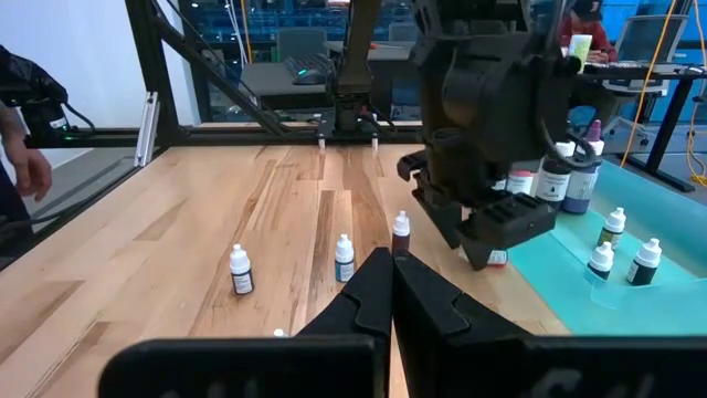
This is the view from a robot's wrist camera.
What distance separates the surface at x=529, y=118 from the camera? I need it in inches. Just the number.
8.3
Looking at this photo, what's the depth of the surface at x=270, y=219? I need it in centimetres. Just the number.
46.3
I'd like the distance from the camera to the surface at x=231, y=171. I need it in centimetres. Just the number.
60.9
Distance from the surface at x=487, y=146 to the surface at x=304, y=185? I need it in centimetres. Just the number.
38.4
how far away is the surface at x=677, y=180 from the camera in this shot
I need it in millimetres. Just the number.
2784
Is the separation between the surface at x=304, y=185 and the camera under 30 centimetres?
no
